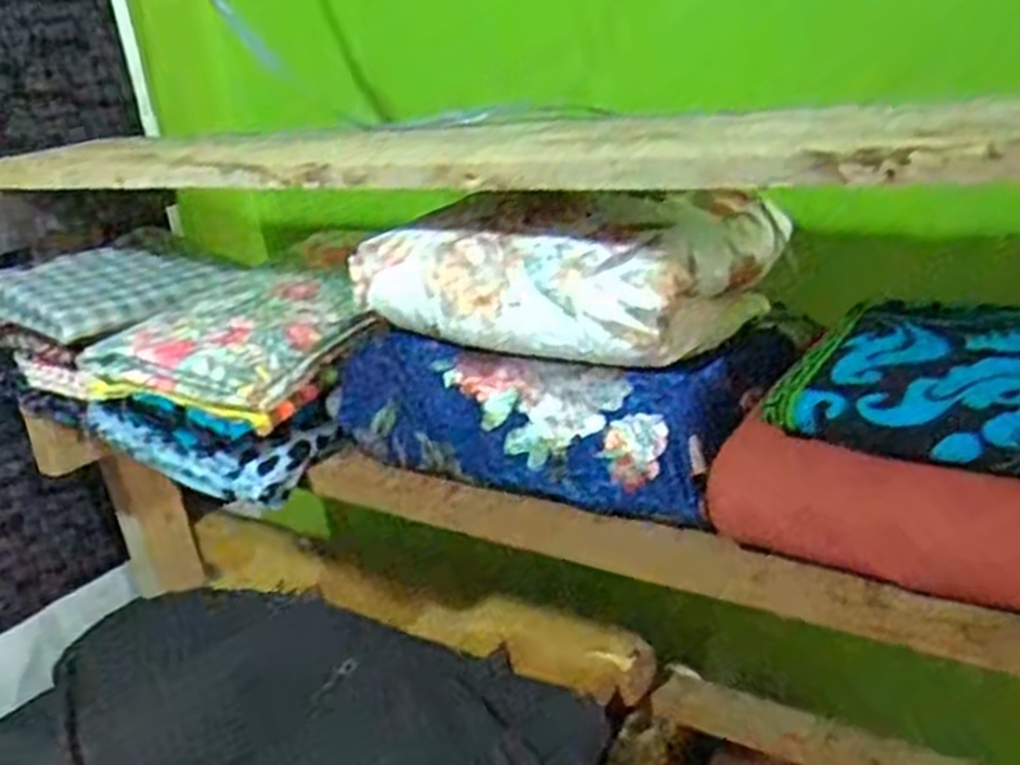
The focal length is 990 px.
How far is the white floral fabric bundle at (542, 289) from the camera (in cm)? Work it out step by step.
Edges: (349, 258), (781, 255)
True span ~ 29.8 cm
Apparent span = sqrt((781 - 349)**2 + (258 - 255)**2) = 432 px
Depth = focal length * true span / apparent span = 990 * 29.8 / 432 = 68.3 cm
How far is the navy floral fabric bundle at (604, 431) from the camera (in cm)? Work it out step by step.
Edges: (338, 382), (796, 361)
True span ~ 31.3 cm
Apparent span = sqrt((796 - 338)**2 + (382 - 361)**2) = 458 px
Depth = focal length * true span / apparent span = 990 * 31.3 / 458 = 67.7 cm
